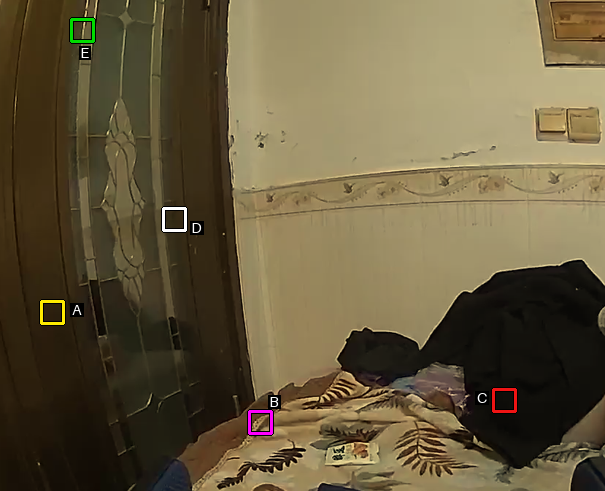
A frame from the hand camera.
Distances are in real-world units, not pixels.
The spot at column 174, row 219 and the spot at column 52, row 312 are 47.6 centimeters apart.
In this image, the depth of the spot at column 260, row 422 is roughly 88.9 centimeters.
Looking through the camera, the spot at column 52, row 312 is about 94.7 centimeters away.
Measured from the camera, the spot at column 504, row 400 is 77.3 centimeters away.
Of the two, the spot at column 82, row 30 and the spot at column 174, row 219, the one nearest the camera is the spot at column 82, row 30.
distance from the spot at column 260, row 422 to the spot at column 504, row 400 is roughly 50.9 centimeters
